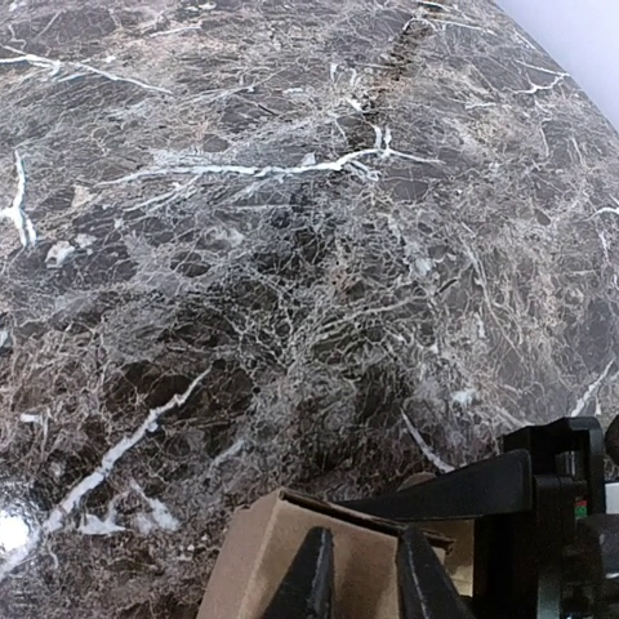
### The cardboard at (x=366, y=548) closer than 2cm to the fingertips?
yes

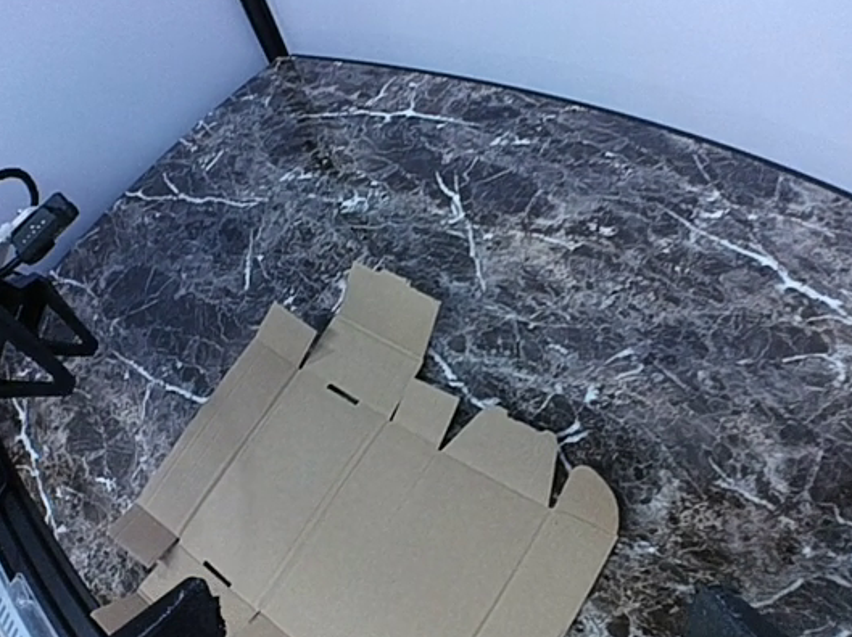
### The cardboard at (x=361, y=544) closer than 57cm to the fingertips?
yes

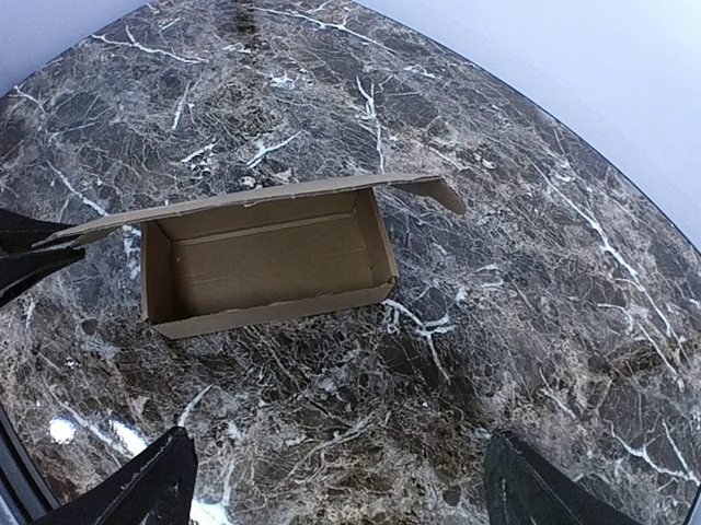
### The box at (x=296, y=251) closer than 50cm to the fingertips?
yes

